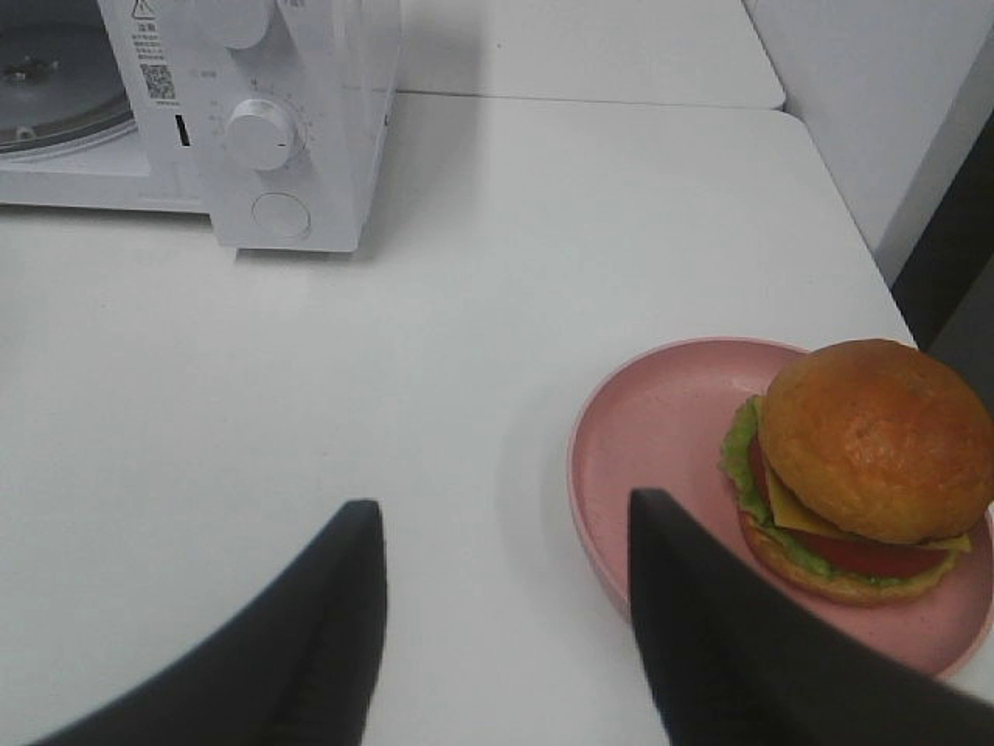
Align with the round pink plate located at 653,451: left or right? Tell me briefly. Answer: Looks like right.
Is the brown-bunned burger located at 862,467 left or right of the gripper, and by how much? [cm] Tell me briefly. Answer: Roughly 15.3 cm to the right for the brown-bunned burger located at 862,467.
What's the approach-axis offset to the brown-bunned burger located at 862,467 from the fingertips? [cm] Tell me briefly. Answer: About 17.7 cm, forward only.
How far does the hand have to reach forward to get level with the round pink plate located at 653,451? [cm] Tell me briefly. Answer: About 27.2 cm.
